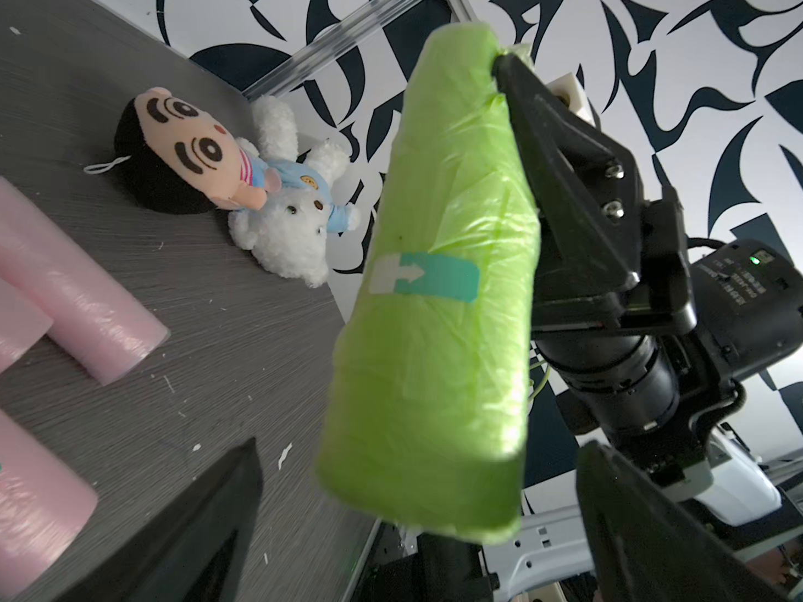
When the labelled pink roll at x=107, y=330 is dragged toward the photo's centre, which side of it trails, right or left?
left
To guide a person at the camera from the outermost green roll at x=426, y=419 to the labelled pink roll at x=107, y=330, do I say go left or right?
left
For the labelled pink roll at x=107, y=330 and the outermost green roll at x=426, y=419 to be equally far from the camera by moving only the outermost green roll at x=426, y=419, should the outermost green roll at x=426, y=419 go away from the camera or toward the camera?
away from the camera
